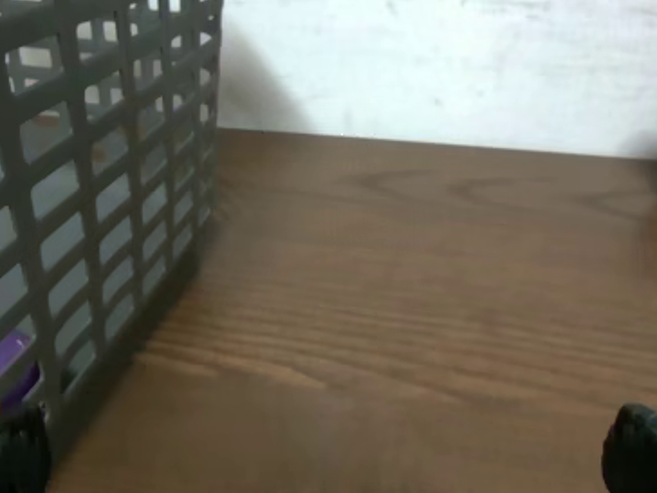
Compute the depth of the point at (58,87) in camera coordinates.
20.6 centimeters
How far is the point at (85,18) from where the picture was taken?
20.9 centimeters
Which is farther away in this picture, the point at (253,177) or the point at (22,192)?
the point at (253,177)
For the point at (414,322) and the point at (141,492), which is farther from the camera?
the point at (414,322)
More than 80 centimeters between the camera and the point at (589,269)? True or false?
false
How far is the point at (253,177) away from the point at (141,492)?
31.1 centimeters
